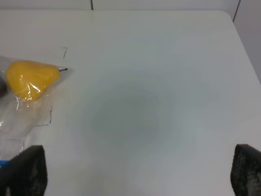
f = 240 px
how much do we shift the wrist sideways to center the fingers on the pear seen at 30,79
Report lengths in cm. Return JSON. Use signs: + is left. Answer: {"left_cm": 19.8}
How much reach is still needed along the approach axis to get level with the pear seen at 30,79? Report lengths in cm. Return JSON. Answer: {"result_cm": 36.6}
